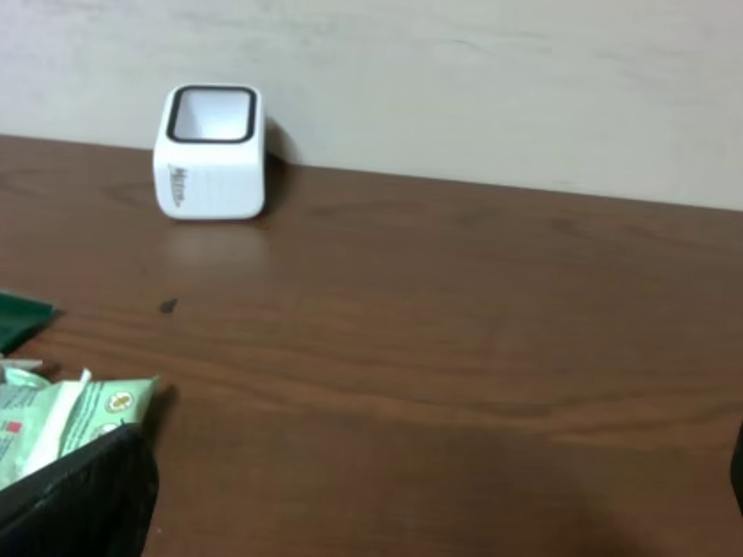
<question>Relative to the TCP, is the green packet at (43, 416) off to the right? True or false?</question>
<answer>false</answer>
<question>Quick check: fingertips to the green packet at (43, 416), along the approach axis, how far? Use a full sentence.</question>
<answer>Depth-wise, along the approach, the green packet at (43, 416) lies in front of the fingers by 14.1cm.</answer>
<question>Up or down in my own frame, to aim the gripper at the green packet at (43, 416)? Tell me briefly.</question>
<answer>It's down.</answer>
